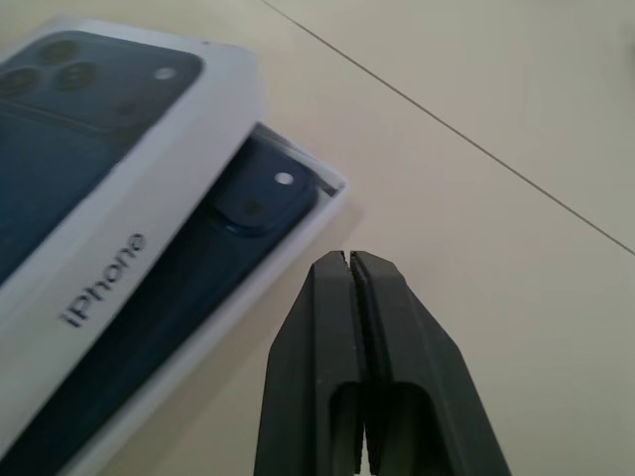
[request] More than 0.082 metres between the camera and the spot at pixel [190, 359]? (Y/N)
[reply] Y.
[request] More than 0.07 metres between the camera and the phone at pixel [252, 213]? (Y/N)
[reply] Y.
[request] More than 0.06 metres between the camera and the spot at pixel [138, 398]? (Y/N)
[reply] Y.
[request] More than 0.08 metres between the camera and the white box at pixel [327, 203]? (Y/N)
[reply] Y.
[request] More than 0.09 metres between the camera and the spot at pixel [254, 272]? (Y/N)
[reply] Y.
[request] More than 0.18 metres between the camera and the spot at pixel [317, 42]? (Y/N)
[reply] Y.
